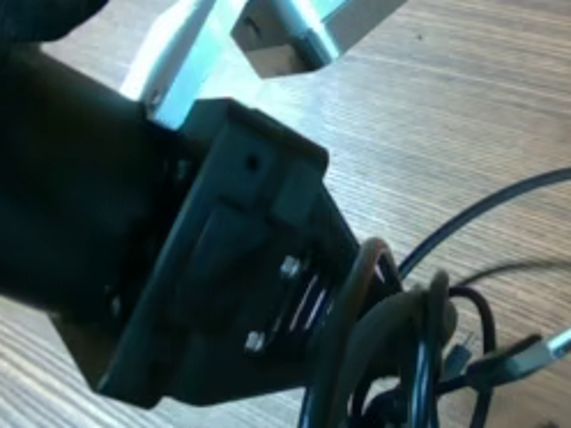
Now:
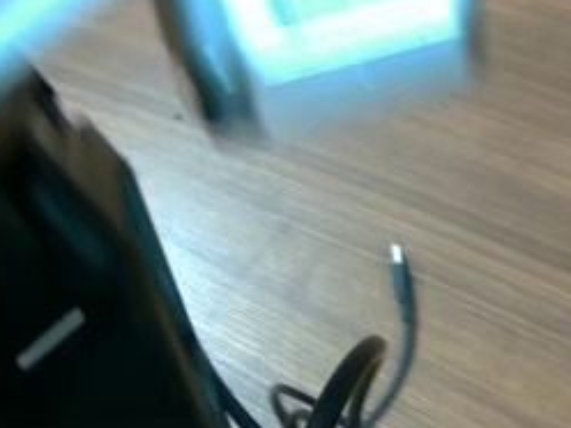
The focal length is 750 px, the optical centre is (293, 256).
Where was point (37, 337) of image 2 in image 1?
moved
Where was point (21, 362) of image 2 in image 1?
moved
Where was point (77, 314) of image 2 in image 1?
moved
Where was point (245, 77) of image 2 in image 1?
moved
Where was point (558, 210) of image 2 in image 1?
out of view
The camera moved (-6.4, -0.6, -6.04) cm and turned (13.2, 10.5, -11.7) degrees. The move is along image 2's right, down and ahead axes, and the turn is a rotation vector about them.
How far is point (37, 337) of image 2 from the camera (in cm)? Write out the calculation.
In image 1: it moved, so can't triangulate
Depth ≈ 9.8 cm
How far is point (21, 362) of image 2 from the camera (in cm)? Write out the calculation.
In image 1: it moved, so can't triangulate
Depth ≈ 9.8 cm
